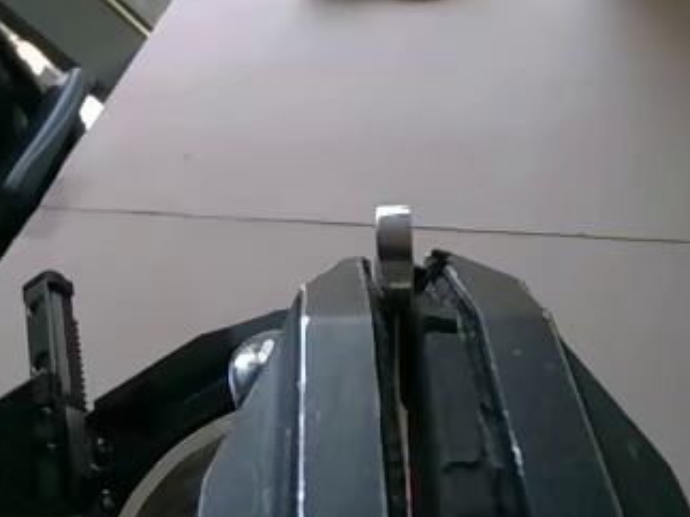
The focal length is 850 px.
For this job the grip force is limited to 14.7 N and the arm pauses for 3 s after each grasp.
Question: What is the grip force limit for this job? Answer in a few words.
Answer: 14.7 N

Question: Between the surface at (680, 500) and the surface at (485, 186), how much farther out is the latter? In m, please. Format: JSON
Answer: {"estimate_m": 0.267}

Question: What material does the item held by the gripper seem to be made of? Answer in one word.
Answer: Metal

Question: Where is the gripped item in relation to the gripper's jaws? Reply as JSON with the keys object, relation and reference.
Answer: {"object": "gripped item", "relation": "between", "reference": "gripper jaws"}

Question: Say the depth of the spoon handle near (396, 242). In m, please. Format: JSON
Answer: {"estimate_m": 0.095}

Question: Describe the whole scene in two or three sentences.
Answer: Two dark grey gripper jaws reach up from the bottom of the view with a shiny silver metal strip between them. Beyond them is a pale, slightly pinkish flat surface crossed by a thin dark line. Black parts and a rounded shiny piece can be seen on the left.

